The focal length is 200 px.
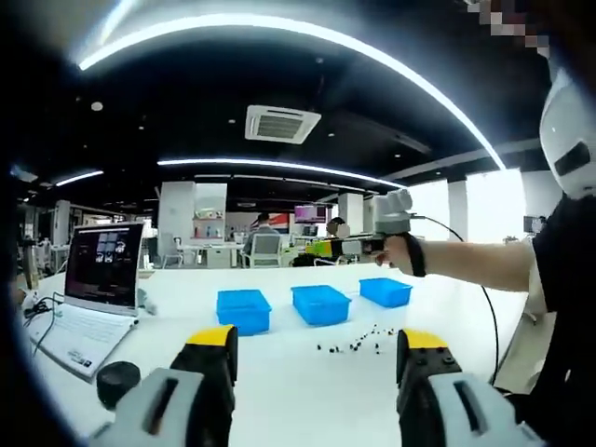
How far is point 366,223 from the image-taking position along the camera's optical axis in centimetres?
504.1

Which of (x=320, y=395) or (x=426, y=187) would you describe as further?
(x=426, y=187)

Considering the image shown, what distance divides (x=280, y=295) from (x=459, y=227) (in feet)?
15.013

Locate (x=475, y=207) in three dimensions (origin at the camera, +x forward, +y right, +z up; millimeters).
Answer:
(3182, 3631, 747)

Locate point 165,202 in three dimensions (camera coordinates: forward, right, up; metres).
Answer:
(3.883, -3.700, 0.970)

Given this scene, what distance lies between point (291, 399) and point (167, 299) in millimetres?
539

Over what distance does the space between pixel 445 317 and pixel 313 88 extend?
232.3 cm

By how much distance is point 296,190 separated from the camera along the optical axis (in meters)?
4.901

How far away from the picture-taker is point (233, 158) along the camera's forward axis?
3379mm

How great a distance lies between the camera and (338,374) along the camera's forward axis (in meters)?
0.248

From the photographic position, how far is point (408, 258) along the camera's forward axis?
286mm

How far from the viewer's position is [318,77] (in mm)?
1528

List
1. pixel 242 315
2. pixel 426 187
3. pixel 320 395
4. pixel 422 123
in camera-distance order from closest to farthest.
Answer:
pixel 320 395, pixel 242 315, pixel 422 123, pixel 426 187

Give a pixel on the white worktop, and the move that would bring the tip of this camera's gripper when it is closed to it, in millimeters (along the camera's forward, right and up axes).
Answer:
(279,382), offset (103, -43, -154)

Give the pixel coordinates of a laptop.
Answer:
(88, 299)

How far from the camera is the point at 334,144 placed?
304.5cm

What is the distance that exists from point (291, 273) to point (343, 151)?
116.04 inches

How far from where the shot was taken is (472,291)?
58.3cm

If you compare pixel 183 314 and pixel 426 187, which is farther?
pixel 426 187
